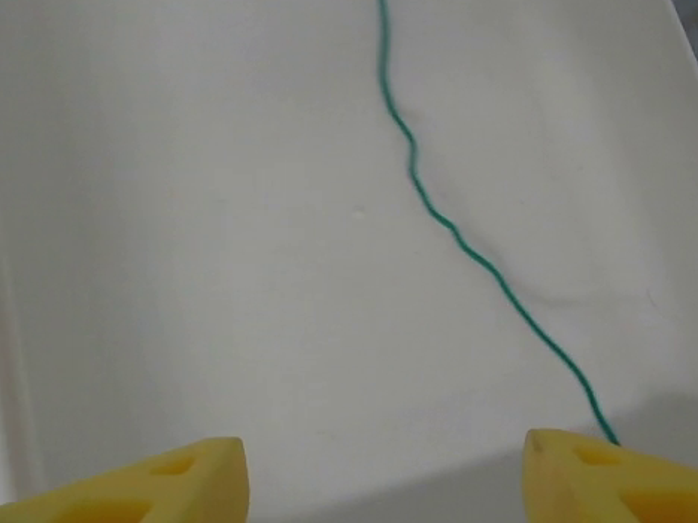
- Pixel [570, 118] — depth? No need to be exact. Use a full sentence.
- Measured from the camera, pixel [570, 118] is 0.27m away.
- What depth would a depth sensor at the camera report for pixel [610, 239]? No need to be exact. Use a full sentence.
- By my estimate, pixel [610, 239] is 0.26m from the camera.
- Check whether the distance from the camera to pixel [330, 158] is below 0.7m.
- yes
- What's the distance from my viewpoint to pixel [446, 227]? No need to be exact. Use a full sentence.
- The z-distance from the camera to pixel [446, 227] is 0.27m.
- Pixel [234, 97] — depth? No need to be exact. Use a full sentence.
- Pixel [234, 97] appears at a camera distance of 0.28m.
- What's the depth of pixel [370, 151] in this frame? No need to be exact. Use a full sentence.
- Looking through the camera, pixel [370, 151] is about 0.28m away.
